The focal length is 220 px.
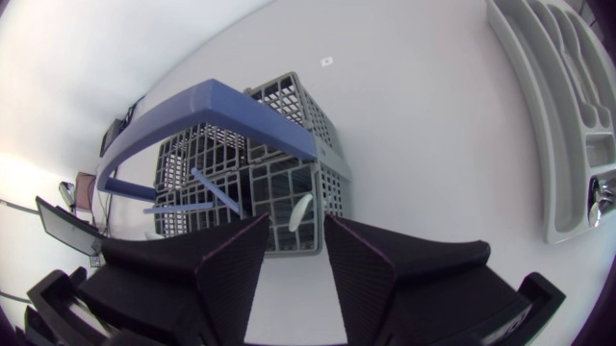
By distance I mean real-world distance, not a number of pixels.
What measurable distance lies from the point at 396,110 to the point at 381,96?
27mm

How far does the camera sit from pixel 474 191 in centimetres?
18.2

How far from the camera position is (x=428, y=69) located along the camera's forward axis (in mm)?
235

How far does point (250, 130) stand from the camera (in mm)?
105

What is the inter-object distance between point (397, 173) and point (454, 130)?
0.295 feet

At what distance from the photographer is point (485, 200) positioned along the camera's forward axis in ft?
0.57

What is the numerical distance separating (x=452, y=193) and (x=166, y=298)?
25.4 centimetres

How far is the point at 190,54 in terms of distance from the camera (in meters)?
0.55

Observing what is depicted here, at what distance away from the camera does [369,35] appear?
288 millimetres

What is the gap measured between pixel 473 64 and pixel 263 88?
0.28 m

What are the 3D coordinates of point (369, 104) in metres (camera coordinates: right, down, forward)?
(0.090, -0.074, 0.265)

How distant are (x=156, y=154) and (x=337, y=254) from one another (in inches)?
22.53

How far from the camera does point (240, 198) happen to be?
0.543ft

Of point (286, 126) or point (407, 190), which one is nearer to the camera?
point (286, 126)

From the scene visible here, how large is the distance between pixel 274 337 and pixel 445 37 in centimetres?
50.3

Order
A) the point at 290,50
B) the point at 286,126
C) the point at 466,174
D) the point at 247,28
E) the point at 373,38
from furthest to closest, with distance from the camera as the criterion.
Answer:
the point at 247,28, the point at 290,50, the point at 373,38, the point at 466,174, the point at 286,126

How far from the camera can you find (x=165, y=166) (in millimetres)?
245

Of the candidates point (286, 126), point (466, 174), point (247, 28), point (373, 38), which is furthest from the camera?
point (247, 28)

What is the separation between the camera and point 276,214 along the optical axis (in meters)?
0.14

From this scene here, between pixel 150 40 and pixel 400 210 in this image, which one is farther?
pixel 150 40

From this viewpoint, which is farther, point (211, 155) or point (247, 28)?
point (247, 28)

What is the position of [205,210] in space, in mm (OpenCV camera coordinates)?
(-88, 46, 190)

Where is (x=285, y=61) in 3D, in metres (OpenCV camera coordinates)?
(-0.024, -0.175, 0.351)
